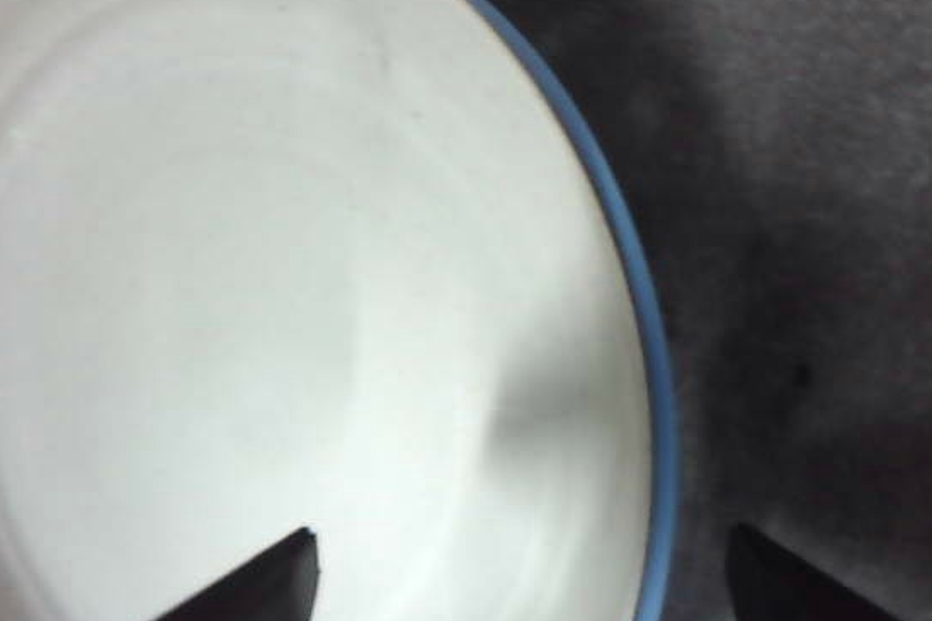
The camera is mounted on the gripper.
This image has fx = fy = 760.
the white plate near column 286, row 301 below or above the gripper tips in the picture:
above
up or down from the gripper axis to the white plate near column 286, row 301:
up
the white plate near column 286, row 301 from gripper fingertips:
8.2 centimeters
